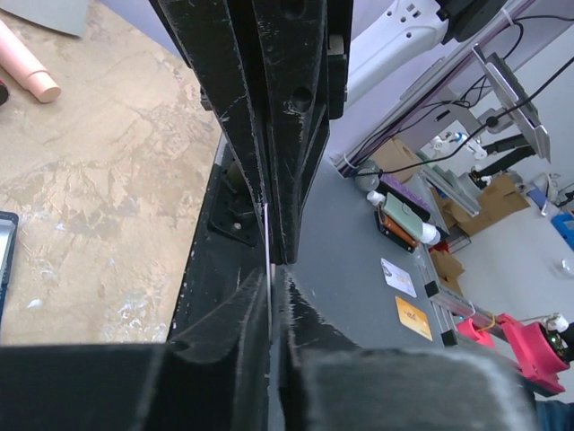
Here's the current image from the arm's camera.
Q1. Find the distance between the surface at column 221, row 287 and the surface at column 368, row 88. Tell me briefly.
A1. Somewhere around 288 millimetres.

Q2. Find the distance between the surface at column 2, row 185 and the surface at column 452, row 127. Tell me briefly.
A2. Somewhere around 1343 millimetres.

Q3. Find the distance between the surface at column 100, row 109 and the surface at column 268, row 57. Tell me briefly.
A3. Somewhere around 402 millimetres.

